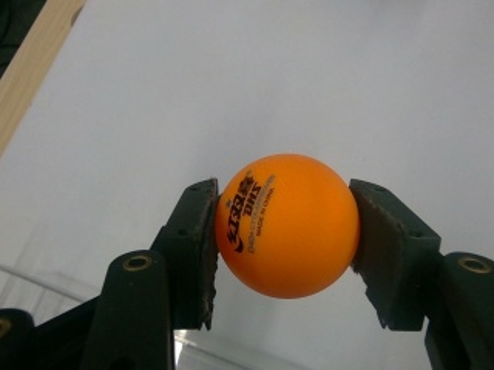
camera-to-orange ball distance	7.1 cm
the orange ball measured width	3.4 cm
